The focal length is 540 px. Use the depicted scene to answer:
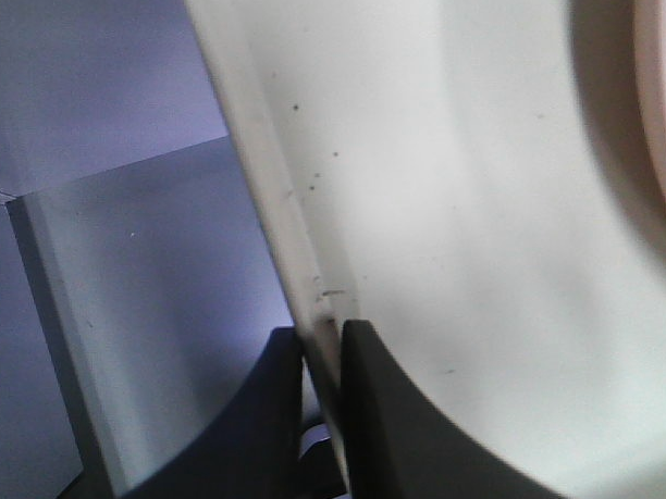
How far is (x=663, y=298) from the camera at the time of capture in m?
0.146

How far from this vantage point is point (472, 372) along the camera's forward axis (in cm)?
14.1

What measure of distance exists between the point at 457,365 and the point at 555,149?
60 mm

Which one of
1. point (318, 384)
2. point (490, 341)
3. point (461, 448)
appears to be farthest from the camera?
point (490, 341)

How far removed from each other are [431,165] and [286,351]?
61 mm

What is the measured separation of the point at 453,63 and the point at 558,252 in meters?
0.055

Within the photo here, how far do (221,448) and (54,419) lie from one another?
98.3cm

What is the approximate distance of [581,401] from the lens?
14.7 cm

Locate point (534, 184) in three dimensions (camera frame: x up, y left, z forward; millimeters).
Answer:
(17, -51, 137)

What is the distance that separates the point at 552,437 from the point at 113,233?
94.2 cm

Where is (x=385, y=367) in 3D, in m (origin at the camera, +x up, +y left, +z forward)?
(-0.021, -0.009, 0.096)

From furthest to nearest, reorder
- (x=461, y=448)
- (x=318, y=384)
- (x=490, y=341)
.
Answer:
1. (x=490, y=341)
2. (x=318, y=384)
3. (x=461, y=448)

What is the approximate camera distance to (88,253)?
97.3 cm

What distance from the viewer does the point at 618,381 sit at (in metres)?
0.148

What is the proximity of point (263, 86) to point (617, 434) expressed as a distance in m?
0.131

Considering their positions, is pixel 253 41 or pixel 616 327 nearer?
pixel 253 41

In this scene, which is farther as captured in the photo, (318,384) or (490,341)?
(490,341)

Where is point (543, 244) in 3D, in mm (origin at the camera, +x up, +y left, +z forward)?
(1, -54, 139)

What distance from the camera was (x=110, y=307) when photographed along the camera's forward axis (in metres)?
0.980

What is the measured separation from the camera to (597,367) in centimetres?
14.6

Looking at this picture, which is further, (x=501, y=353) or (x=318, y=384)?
(x=501, y=353)

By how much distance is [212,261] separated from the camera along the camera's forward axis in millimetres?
987

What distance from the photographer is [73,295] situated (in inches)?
38.52
